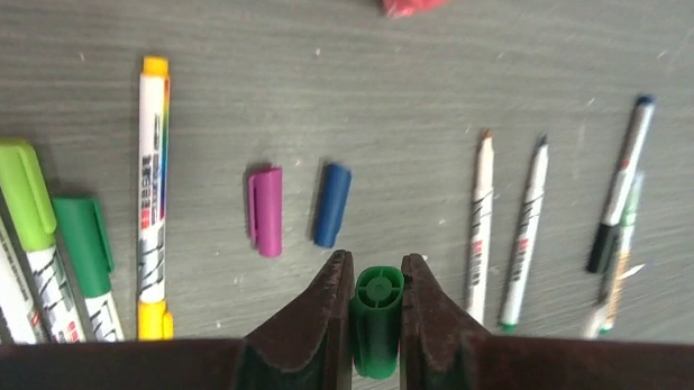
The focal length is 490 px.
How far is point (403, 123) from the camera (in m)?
0.26
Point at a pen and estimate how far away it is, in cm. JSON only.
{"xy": [11, 152], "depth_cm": 16.5}
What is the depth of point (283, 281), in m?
0.24
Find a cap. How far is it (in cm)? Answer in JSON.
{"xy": [336, 188], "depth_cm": 23.6}
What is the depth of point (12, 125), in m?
0.17
